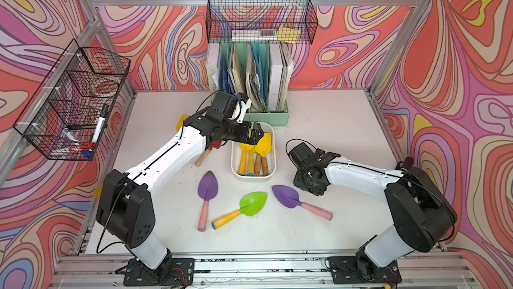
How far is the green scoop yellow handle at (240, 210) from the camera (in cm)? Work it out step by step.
Endpoints: (211, 224), (268, 196)
Real span ≈ 21.6 cm
Span in the image = √((268 - 211)² + (224 - 196)²) = 64 px
Focal length ≈ 250 px
Distance = focal length × real span / span in the image = 250 × 21.6 / 64 = 84.4 cm
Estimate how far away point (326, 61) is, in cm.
115.4
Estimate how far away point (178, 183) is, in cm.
93.4
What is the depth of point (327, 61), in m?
1.16
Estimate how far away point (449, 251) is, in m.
0.83
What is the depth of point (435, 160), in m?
0.87
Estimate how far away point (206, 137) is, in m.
0.58
